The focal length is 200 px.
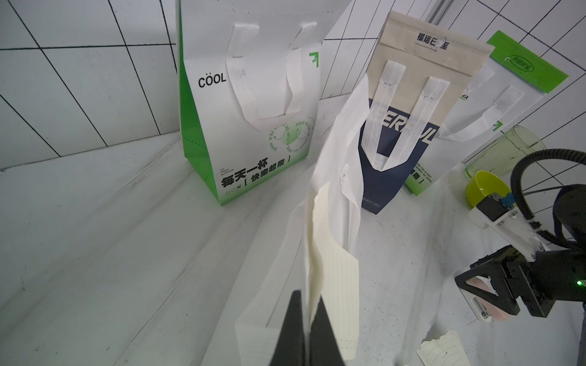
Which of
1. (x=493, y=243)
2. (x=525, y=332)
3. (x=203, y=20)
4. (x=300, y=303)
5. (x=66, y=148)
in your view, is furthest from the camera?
(x=493, y=243)

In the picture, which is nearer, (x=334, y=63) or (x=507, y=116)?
(x=507, y=116)

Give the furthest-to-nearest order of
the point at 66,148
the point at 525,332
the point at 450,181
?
the point at 450,181 > the point at 525,332 > the point at 66,148

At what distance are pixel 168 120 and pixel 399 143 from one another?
0.400m

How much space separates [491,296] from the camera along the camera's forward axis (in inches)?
12.15

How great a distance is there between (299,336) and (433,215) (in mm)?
478

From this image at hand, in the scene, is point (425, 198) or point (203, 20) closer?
point (203, 20)

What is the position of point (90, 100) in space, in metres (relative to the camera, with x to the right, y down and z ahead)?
(-0.309, -0.113, 0.298)

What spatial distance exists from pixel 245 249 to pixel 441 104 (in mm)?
322

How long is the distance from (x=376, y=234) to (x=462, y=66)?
0.864 feet

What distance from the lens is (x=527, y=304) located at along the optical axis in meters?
0.264

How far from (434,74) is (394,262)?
0.278m

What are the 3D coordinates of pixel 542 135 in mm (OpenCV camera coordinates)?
(578, -111, 496)

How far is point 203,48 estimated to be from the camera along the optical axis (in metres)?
0.186

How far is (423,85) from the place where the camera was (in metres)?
0.256

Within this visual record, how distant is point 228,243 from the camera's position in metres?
0.300

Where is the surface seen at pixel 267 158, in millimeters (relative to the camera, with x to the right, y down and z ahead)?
(-58, -39, 335)

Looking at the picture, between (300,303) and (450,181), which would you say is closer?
(300,303)

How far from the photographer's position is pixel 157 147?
0.345m

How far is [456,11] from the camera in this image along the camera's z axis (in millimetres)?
546

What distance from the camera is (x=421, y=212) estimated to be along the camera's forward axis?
1.456ft

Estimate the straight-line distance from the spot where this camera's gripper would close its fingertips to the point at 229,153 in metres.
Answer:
0.221

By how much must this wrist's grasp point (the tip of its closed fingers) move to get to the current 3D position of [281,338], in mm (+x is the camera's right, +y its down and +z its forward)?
(-7, -2, -26)

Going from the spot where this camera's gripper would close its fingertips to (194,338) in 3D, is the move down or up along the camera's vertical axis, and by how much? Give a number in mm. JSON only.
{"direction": "down", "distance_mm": 117}

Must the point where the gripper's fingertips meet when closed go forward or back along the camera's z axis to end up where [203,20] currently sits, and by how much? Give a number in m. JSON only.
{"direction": "forward", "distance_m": 0.072}

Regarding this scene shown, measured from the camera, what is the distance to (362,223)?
1.264ft

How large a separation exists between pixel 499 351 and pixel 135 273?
55.1cm
